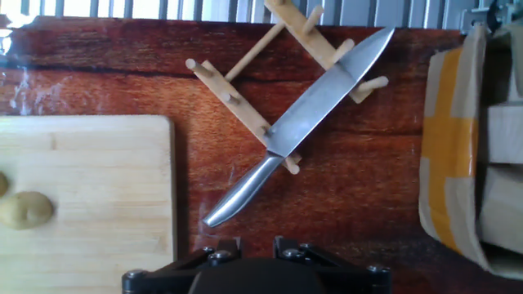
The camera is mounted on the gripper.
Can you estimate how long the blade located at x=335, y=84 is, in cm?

18.3 centimetres

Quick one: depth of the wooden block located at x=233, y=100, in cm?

41.1 centimetres

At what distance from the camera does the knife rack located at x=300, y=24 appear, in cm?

41.3 centimetres

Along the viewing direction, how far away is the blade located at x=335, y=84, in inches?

15.8 inches

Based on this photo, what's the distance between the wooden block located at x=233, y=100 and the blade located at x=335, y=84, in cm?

11.4 centimetres

